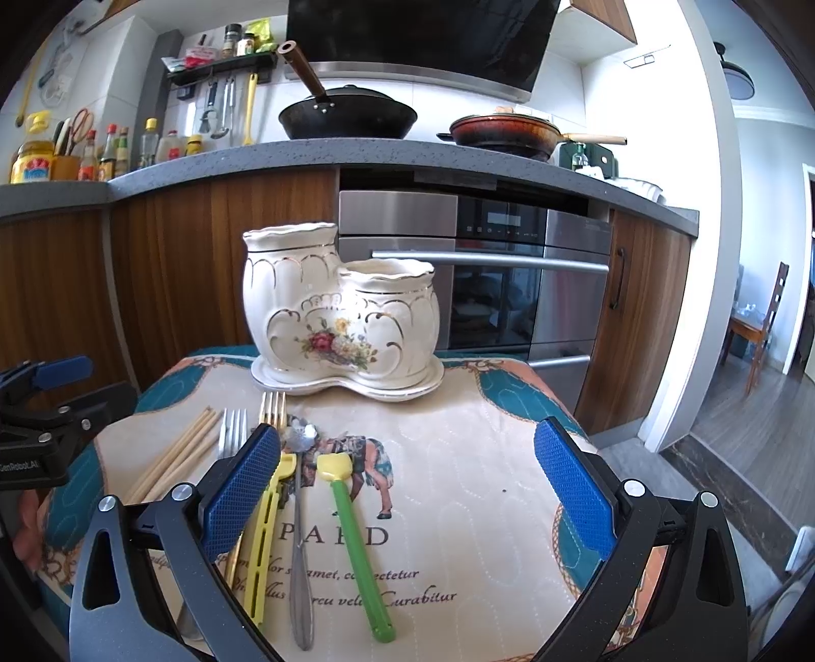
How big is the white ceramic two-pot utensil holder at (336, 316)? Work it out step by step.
Physical span ≈ 14.3 cm
Edges: (335, 224), (347, 388)
Apparent span = sqrt((347 - 335)^2 + (388 - 224)^2) = 164 px
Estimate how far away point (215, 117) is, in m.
0.717
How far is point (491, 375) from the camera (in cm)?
32.9
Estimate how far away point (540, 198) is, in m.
0.640
